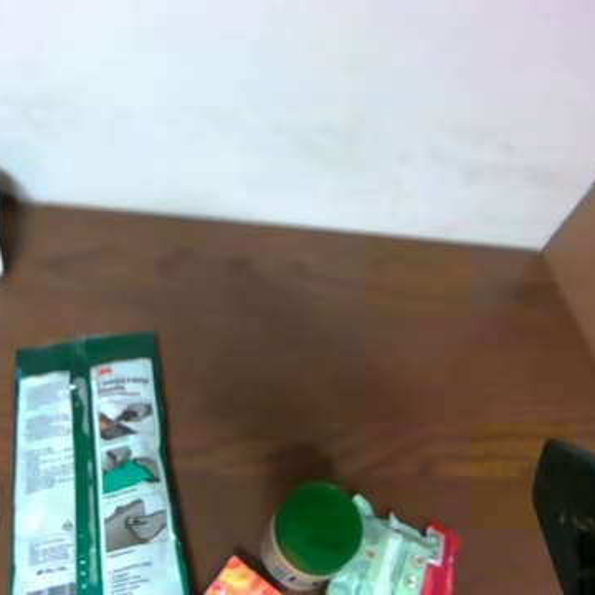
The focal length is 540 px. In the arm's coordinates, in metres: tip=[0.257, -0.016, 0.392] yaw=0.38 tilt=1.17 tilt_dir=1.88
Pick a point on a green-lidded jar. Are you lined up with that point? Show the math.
Green-lidded jar: at (311, 533)
Going straight down, the gripper lands: below the picture
Offset right in the picture ≈ 0.092 m
Offset up in the picture ≈ 0.101 m
Picture right, in the arm's axes = (cos(yaw), sin(yaw)) = (cos(0.38), sin(0.38)) = (0.929, 0.371)
Picture up, in the arm's axes = (-sin(yaw), cos(yaw)) = (-0.371, 0.929)
Move = offset right × picture right + offset up × picture up = 0.092 × (0.929, 0.371) + 0.101 × (-0.371, 0.929) = (0.048, 0.128) m
Target = tip + move = (0.257, -0.016) + (0.048, 0.128) = (0.305, 0.112) m
Distance to move = √(0.048² + 0.128²) = 0.137 m
Lined up (within 0.02 m)? 0.137 ≥ 0.02, so no
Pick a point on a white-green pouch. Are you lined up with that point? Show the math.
White-green pouch: at (392, 554)
Going straight down, the gripper lands: below the picture
Offset right in the picture ≈ 0.177 m
Offset up in the picture ≈ 0.106 m
Picture right, in the arm's axes = (cos(yaw), sin(yaw)) = (cos(0.38), sin(0.38)) = (0.929, 0.371)
Picture up, in the arm's axes = (-sin(yaw), cos(yaw)) = (-0.371, 0.929)
Move = offset right × picture right + offset up × picture up = 0.177 × (0.929, 0.371) + 0.106 × (-0.371, 0.929) = (0.125, 0.164) m
Target = tip + move = (0.257, -0.016) + (0.125, 0.164) = (0.382, 0.148) m
Distance to move = √(0.125² + 0.164²) = 0.206 m
Lined up (within 0.02 m)? 0.206 ≥ 0.02, so no
